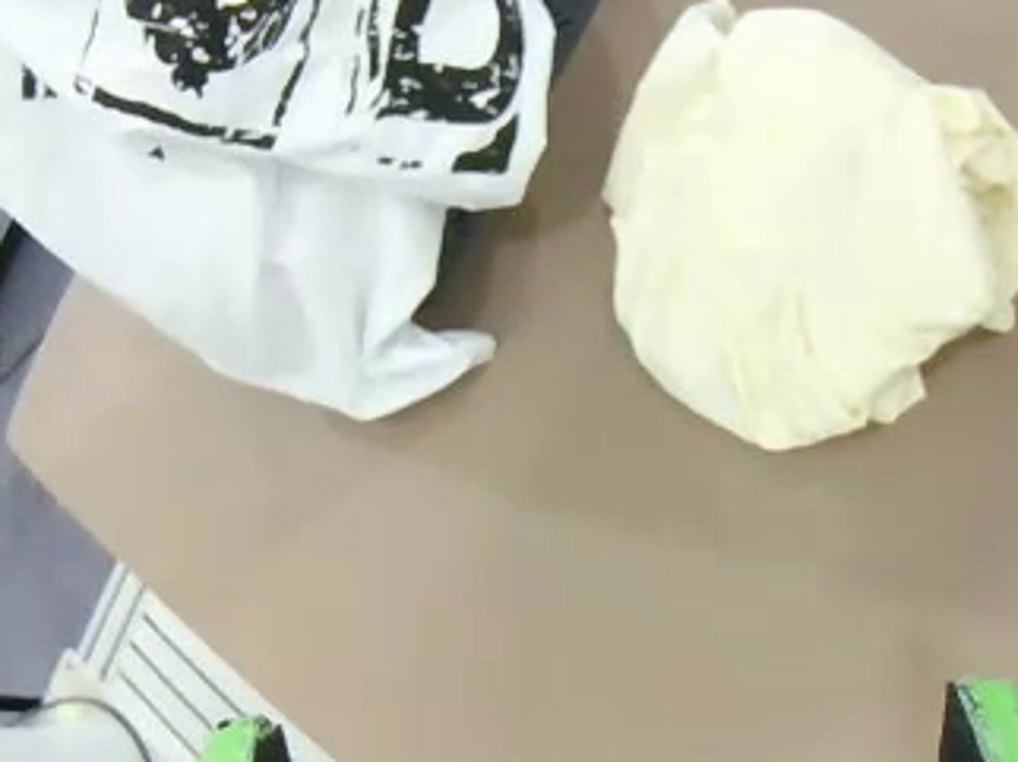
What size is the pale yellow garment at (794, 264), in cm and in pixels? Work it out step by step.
Actual span: about 20.5 cm
Edges: (714, 422), (897, 65)
Apparent span = sqrt((897 - 714)^2 + (422 - 65)^2) = 401 px
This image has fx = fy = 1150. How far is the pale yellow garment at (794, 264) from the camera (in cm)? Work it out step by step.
Distance from the camera = focal length * actual span / apparent span = 1150 * 20.5 / 401 = 58.8 cm
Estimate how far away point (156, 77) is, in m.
0.437
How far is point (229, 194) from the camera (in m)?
0.518
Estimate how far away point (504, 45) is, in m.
0.575
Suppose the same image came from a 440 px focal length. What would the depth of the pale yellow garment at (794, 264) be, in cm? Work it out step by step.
Distance from the camera = focal length * actual span / apparent span = 440 * 20.5 / 401 = 22.5 cm
